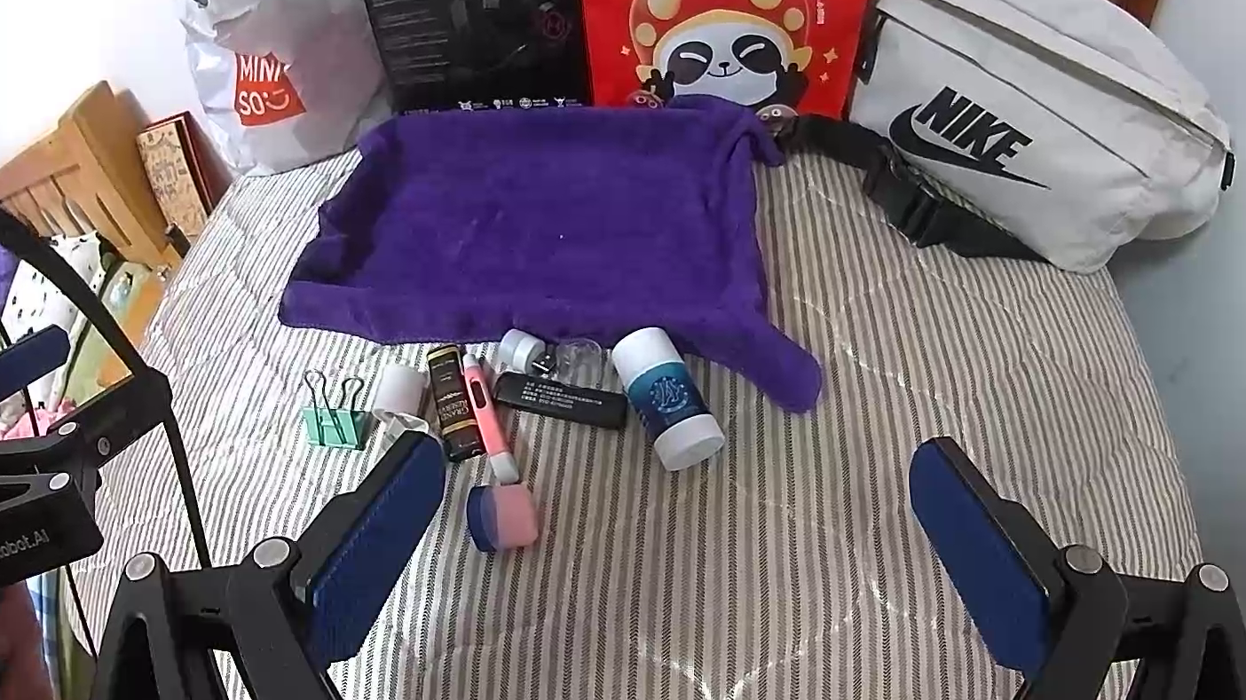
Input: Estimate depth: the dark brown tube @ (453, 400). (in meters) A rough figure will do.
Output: 0.30 m.
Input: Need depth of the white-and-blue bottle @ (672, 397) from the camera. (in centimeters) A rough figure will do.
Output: 28 cm.
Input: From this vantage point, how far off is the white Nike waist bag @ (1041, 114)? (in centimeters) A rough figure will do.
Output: 32 cm.
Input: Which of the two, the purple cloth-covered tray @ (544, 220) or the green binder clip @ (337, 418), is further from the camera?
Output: The purple cloth-covered tray.
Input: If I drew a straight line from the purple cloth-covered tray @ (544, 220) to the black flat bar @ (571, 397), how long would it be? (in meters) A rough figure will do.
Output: 0.16 m.
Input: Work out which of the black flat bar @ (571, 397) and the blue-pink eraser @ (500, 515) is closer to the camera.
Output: The blue-pink eraser.
